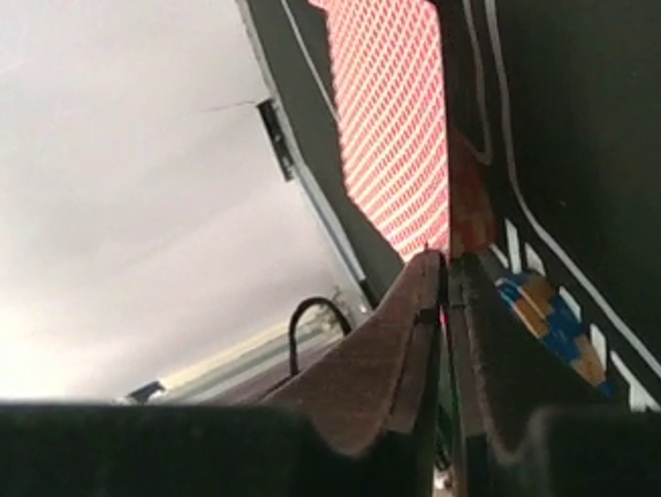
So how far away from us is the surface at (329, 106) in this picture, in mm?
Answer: 354
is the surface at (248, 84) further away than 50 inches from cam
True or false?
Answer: false
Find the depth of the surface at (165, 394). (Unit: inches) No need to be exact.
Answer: 34
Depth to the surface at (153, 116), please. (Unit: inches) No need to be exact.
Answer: 26
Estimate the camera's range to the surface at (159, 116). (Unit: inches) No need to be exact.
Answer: 26
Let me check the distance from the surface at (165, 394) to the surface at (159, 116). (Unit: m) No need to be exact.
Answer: 0.33
